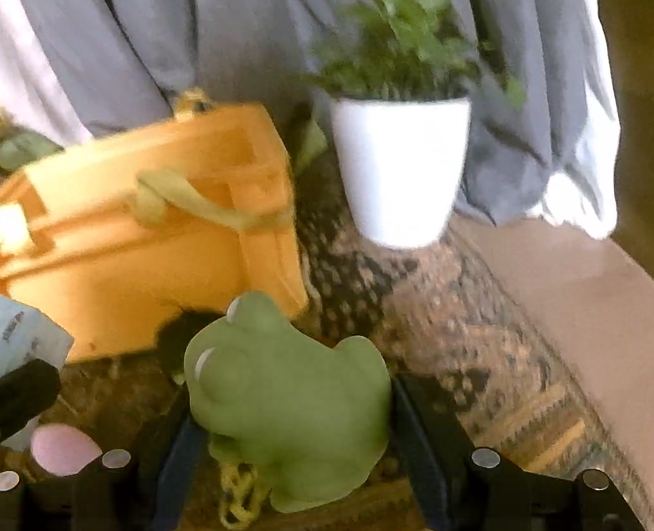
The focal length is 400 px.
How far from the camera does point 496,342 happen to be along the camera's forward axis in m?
0.30

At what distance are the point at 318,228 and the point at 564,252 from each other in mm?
286

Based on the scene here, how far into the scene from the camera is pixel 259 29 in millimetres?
377

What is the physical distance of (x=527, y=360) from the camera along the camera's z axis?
28.1cm

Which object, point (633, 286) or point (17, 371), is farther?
point (633, 286)

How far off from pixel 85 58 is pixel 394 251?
42.9 cm

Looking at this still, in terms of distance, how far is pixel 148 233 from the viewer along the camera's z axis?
25.2 centimetres

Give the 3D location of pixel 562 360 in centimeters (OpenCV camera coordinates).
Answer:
(19.3, 7.5, 27.6)

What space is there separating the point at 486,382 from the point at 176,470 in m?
0.25

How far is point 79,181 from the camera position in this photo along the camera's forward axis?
0.37 meters

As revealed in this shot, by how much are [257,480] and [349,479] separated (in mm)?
137

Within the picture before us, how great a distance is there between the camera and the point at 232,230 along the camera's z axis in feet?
0.90

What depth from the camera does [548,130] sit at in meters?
0.36

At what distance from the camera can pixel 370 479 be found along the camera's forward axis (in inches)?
8.64

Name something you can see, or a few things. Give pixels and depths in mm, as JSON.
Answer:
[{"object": "pale green squishy frog toy", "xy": [288, 401], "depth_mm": 91}]

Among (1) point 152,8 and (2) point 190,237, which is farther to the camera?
(1) point 152,8

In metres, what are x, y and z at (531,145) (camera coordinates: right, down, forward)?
(0.223, -0.130, 0.376)

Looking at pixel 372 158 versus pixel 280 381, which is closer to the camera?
pixel 280 381
